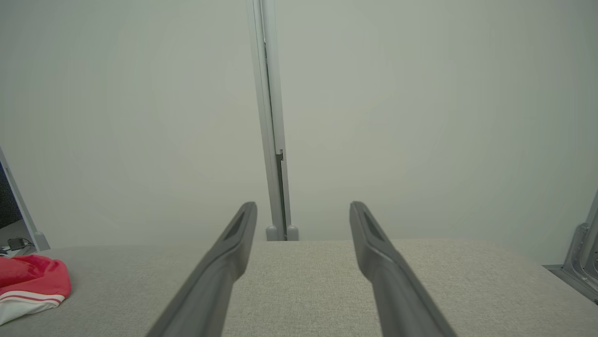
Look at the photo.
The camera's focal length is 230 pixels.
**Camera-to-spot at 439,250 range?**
16.1 in

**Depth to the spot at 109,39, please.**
25.1 in

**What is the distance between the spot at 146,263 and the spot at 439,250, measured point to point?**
20.8 in

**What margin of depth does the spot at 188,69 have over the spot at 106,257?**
8.0 in

